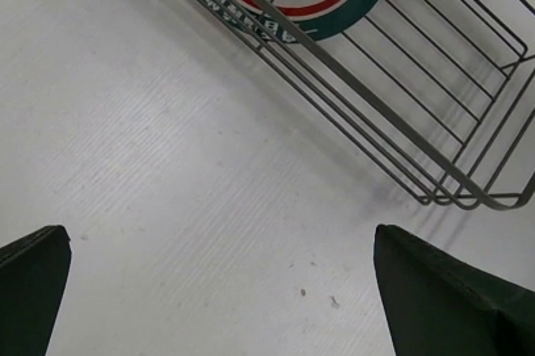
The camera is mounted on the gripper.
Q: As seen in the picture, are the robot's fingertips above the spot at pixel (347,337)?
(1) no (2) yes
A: (2) yes
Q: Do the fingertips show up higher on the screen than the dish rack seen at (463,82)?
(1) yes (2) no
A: (2) no
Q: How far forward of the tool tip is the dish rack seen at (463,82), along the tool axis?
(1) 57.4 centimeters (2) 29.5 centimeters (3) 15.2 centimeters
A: (2) 29.5 centimeters
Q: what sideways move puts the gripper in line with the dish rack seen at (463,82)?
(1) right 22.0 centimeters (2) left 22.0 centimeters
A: (1) right 22.0 centimeters
